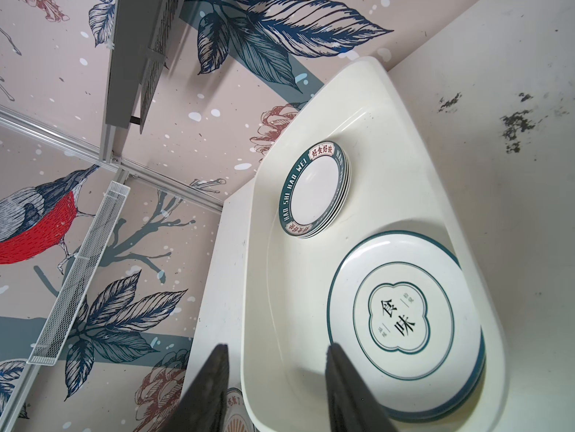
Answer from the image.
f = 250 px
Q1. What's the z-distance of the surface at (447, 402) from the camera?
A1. The surface at (447, 402) sits about 22.1 centimetres away.

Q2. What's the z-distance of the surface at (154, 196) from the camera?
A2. The surface at (154, 196) sits about 86.6 centimetres away.

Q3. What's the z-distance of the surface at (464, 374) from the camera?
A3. The surface at (464, 374) sits about 22.1 centimetres away.

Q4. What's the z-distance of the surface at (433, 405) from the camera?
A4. The surface at (433, 405) sits about 22.9 centimetres away.

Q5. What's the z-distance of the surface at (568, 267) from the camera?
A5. The surface at (568, 267) sits about 21.1 centimetres away.

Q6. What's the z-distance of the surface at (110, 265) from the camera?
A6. The surface at (110, 265) sits about 73.4 centimetres away.

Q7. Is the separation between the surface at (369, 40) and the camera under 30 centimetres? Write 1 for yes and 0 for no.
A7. 0

